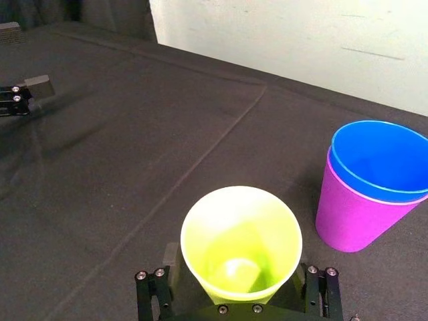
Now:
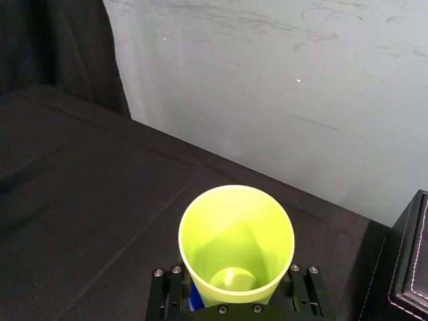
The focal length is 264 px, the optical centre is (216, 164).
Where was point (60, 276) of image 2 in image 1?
[133, 186]
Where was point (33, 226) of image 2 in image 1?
[90, 142]
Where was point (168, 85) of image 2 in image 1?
[200, 26]
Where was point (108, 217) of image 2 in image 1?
[172, 132]
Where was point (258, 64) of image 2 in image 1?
out of view
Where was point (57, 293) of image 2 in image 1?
[133, 202]
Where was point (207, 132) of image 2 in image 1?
hidden
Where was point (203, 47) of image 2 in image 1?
out of view
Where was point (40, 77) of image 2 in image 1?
[65, 13]
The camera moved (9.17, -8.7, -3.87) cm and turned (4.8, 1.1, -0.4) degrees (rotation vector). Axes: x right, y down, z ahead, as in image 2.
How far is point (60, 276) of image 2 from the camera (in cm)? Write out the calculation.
Match in image 1: (133, 186)
Lens distortion: small
Without the rotation = (133, 186) rotated by (-4.8, -1.1, 0.4) degrees = (126, 208)
Parallax in y = 208 - 276 = -68 px
Pixels from centre = 208 - 164 = 44 px
Depth = (focal length * move down - pixels from centre * move ahead) / parallax = (264 * (-8.7) - 44 * (-3.87)) / (-68) = (-2296.8 - (-170.28)) / (-68) = -2126.52 / (-68) = 31.3 cm
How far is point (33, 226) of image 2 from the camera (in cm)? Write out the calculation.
Match in image 1: (90, 142)
Lens distortion: small
Without the rotation = (90, 142) rotated by (-4.8, -1.1, 0.4) degrees = (84, 163)
Parallax in y = 163 - 226 = -63 px
Pixels from centre = 163 - 164 = -1 px
Depth = (focal length * move down - pixels from centre * move ahead) / parallax = (264 * (-8.7) - (-1) * (-3.87)) / (-63) = (-2296.8 - 3.87) / (-63) = -2300.67 / (-63) = 36.5 cm
